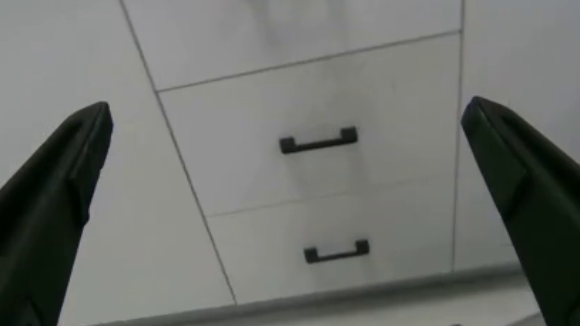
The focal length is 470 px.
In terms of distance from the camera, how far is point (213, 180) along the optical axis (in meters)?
0.659

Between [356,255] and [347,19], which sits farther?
[356,255]

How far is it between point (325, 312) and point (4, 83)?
662 millimetres

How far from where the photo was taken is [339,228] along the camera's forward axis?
2.400 ft

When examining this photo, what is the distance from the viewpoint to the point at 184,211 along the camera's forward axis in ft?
2.264

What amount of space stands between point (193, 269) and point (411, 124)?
0.414m

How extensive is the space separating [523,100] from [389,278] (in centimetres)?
35.9

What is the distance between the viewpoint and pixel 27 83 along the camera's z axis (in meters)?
0.555

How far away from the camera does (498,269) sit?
35.43 inches

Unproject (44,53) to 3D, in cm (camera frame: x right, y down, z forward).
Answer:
(-29.4, -13.1, 53.4)

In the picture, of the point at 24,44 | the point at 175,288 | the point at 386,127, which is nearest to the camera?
the point at 24,44

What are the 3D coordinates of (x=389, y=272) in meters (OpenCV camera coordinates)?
(0.165, 0.183, 0.800)

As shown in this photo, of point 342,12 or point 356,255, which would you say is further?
point 356,255

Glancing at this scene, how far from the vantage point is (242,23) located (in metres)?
0.532

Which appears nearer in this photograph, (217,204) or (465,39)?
(465,39)

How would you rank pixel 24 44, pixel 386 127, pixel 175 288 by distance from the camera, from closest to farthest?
pixel 24 44 → pixel 386 127 → pixel 175 288

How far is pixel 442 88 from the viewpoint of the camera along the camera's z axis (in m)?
0.601

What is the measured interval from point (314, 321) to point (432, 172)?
383 millimetres

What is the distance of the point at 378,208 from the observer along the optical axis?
2.341ft

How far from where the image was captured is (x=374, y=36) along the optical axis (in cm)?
55.2

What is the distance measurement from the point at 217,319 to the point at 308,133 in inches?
18.80

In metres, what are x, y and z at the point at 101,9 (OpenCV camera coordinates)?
(-0.214, -0.175, 0.510)

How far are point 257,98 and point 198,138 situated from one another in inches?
3.89
